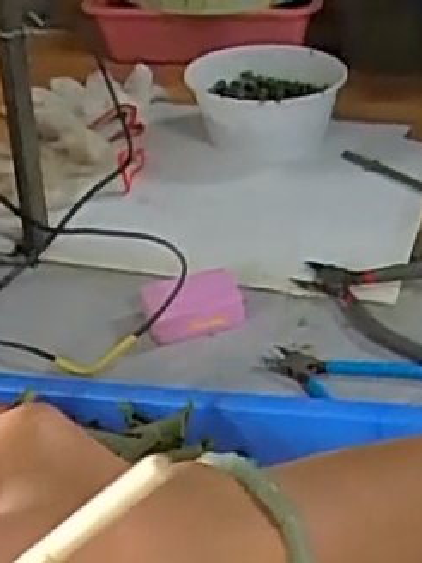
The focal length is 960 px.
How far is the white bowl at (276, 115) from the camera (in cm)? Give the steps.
Opposite edges: (183, 77), (348, 77)
Physical span ≈ 18.1 cm
Span in pixels = 348 − 183 = 165 px
Distance from the camera = focal length × physical span ÷ span in pixels = 960 × 18.1 ÷ 165 = 105.3 cm
